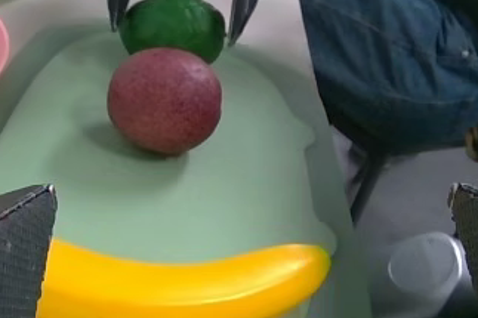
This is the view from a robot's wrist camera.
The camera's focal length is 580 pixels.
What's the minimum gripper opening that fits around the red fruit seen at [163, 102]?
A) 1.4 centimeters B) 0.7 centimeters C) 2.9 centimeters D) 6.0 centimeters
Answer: D)
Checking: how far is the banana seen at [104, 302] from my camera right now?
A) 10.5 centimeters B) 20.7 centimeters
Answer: B)
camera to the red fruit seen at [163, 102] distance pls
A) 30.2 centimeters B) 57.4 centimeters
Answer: A)
